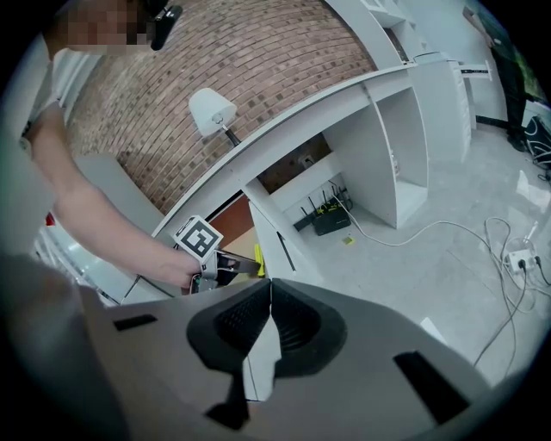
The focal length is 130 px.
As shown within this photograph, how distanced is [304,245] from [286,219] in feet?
0.689

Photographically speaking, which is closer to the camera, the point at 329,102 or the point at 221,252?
the point at 221,252

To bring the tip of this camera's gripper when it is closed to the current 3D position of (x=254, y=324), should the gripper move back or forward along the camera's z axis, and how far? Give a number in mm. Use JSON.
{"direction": "back", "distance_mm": 26}

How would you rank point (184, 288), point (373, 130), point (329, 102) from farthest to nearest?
point (373, 130) → point (329, 102) → point (184, 288)

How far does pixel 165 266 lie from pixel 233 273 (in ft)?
0.522

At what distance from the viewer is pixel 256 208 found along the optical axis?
1.295 feet

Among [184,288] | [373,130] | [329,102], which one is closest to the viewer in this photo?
[184,288]

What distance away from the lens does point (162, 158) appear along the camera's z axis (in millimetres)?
703

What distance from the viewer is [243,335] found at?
6.8cm

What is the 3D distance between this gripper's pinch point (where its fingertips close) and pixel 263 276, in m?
0.239

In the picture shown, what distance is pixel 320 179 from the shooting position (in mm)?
816

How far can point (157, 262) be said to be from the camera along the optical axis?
0.172 m

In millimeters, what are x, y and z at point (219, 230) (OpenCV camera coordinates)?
(-197, 44, 450)

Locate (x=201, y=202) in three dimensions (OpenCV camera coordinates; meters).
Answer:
(-0.219, -0.047, 0.362)

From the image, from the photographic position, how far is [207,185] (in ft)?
1.124

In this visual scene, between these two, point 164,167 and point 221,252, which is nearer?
point 221,252

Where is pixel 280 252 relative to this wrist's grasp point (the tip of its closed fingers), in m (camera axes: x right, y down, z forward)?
(0.025, 0.039, 0.236)

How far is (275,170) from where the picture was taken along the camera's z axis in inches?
34.83

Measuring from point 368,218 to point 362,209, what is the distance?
3.74 inches

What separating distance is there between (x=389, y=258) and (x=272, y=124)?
2.483 feet

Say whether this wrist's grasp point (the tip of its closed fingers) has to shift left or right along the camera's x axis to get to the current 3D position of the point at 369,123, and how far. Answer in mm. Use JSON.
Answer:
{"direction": "right", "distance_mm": 362}

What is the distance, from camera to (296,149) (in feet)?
2.734

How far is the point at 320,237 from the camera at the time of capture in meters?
0.898

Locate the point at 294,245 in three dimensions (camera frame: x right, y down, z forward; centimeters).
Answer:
(8.5, 11.0, 50.9)

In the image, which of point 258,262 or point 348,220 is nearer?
point 258,262

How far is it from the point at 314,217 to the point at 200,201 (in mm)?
879

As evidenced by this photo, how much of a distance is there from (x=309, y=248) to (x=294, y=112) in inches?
31.96
